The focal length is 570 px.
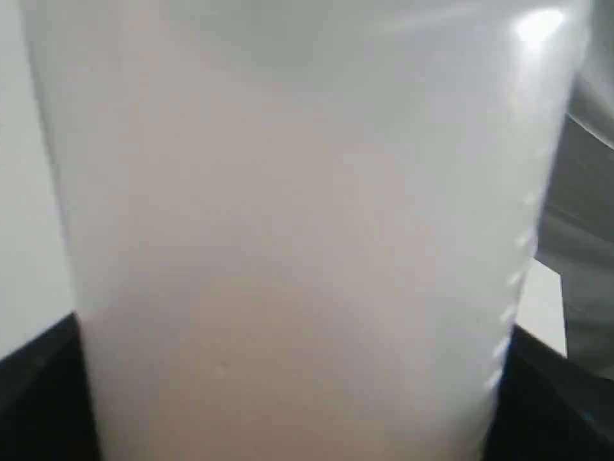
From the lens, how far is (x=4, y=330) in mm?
324

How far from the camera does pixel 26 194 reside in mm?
374

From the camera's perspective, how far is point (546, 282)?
2.171 feet

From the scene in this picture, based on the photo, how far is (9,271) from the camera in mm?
343

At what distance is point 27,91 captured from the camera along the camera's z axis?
1.371ft

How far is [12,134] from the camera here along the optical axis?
0.393 meters

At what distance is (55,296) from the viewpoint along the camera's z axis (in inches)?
13.76

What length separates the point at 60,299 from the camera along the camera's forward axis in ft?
1.149

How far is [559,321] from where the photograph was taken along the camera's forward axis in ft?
2.084
